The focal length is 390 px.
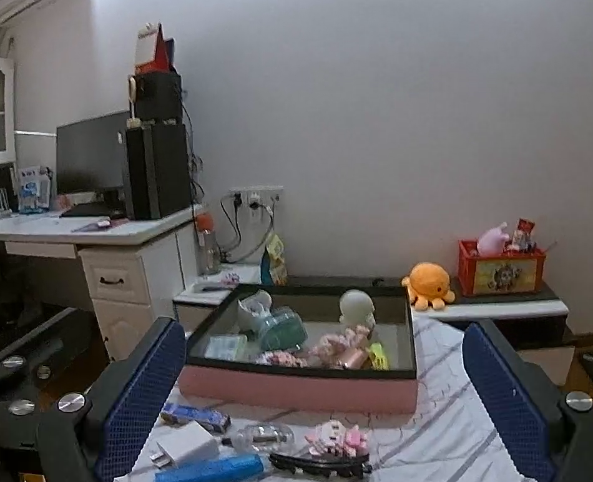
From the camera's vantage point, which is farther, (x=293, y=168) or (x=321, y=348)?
(x=293, y=168)

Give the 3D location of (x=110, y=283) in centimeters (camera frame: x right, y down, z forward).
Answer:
(-66.8, 15.9, 126.8)

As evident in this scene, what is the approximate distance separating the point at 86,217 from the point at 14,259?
0.741 m

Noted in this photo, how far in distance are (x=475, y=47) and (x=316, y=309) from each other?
4.209ft

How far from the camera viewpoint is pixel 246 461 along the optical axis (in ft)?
0.999

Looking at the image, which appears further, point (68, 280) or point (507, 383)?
point (68, 280)

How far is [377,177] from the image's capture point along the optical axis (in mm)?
1487

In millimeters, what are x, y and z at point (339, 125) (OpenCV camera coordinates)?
(166, -454, 1470)

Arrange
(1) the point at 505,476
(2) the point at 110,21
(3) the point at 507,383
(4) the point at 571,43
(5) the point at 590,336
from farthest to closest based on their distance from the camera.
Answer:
(2) the point at 110,21 > (5) the point at 590,336 > (4) the point at 571,43 > (1) the point at 505,476 > (3) the point at 507,383

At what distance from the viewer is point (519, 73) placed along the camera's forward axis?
1.246 metres

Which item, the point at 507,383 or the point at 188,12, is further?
the point at 188,12

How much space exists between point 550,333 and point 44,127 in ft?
8.769

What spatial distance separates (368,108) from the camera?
1427 mm

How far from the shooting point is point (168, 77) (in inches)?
54.37

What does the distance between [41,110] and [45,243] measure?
104.9 cm

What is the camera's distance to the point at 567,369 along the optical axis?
3.666ft

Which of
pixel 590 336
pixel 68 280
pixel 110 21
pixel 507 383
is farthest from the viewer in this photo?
pixel 68 280

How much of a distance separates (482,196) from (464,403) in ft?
4.053

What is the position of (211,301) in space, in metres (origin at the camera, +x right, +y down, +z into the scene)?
(-0.307, 0.220, 1.355)

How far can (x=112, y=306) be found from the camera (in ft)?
4.261

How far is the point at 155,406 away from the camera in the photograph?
0.092 meters

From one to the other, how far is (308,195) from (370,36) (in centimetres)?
69.8

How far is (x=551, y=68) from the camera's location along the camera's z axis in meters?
1.203
